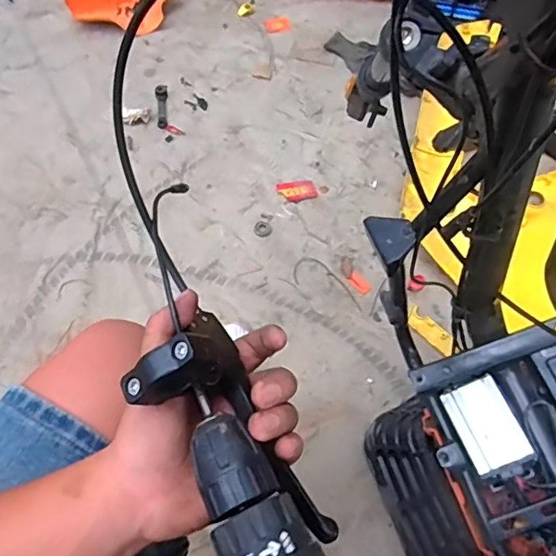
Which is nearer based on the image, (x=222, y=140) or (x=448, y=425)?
(x=448, y=425)

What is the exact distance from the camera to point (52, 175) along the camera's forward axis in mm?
1197

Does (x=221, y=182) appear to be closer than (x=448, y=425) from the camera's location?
No

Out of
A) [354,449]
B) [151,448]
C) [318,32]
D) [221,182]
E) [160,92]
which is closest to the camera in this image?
[151,448]

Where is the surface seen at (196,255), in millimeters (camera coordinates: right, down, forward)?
(-160, -44, 1072)

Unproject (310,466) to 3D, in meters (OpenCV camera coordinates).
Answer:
(0.053, 0.307, 0.884)

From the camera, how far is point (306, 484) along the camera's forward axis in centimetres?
86.9

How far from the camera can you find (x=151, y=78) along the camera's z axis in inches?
52.37

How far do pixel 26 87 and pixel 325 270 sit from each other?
87.1cm

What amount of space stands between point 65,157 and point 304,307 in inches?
25.63

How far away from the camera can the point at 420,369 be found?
66.9 cm

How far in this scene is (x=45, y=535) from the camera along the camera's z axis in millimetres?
295

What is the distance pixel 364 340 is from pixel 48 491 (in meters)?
0.759

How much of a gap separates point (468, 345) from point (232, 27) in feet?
3.854

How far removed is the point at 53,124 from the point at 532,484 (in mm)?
1191

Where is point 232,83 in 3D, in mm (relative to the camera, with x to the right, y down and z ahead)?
(-115, -491, 1367)

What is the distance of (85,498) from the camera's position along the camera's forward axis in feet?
0.997

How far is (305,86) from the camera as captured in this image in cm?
135.2

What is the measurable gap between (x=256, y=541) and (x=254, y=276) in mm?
824

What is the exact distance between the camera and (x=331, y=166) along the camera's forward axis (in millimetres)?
1234

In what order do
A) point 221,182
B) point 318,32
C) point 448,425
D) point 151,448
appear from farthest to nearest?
point 318,32 → point 221,182 → point 448,425 → point 151,448

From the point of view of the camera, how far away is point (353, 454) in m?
0.891

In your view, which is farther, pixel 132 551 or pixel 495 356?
pixel 495 356
